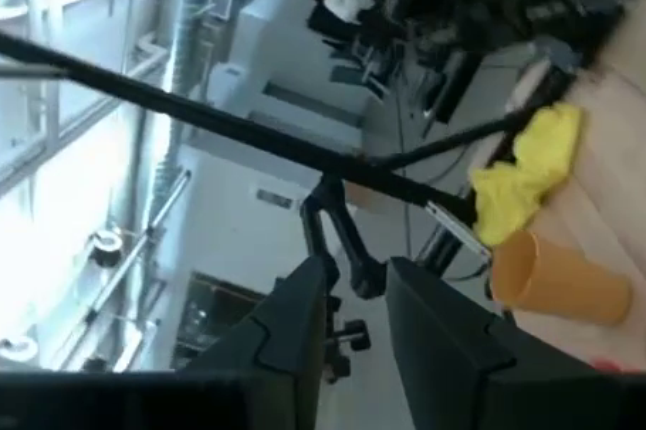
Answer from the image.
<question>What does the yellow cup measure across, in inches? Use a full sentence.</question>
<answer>The physical width of the yellow cup comes out to 3 inches.</answer>
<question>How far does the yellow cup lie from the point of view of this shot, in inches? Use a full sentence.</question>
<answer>The estimated depth of the yellow cup from the camera is 18 inches.</answer>
